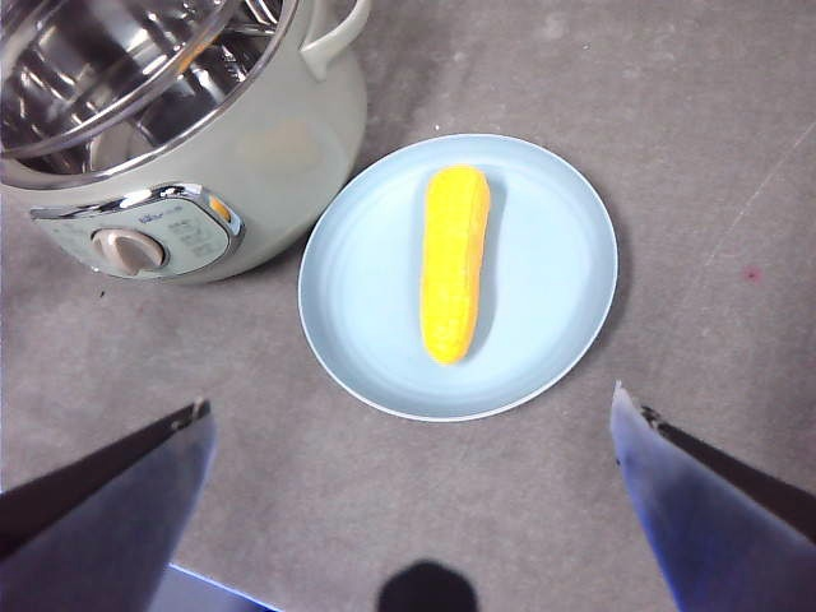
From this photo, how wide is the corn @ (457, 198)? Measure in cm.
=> 3.4 cm.
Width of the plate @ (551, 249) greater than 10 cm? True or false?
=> True.
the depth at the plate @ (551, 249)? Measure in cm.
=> 36.6 cm.
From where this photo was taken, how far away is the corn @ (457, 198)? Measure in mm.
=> 358 mm.
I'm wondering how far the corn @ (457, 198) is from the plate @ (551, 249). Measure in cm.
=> 6.9 cm.
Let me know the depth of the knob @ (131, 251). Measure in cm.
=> 34.5 cm.
